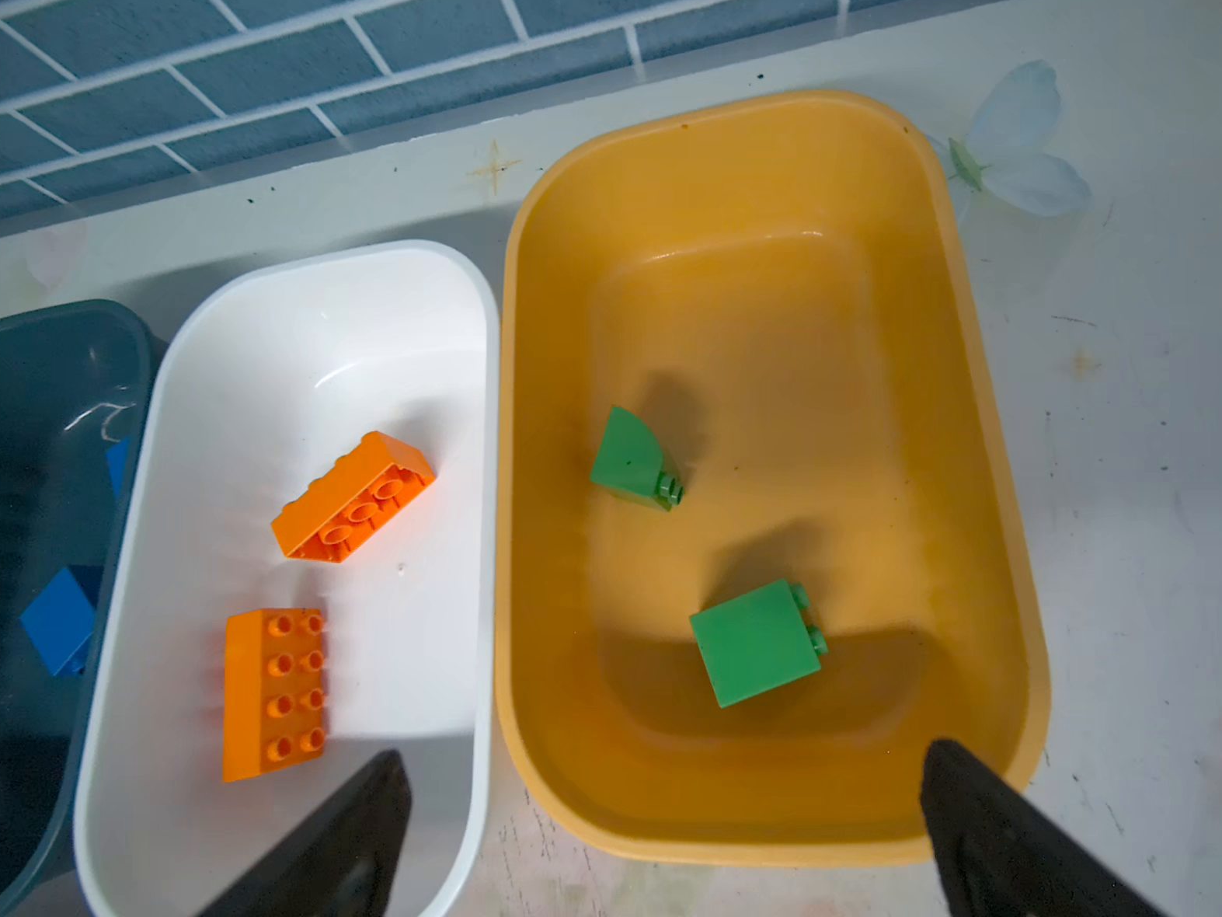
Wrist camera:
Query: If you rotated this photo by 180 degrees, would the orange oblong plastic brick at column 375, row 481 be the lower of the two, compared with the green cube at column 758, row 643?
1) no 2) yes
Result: 2
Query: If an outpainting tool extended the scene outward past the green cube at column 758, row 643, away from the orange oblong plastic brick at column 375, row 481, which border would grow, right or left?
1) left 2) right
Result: 2
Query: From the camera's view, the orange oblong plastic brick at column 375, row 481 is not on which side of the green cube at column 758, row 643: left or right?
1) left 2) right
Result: 2
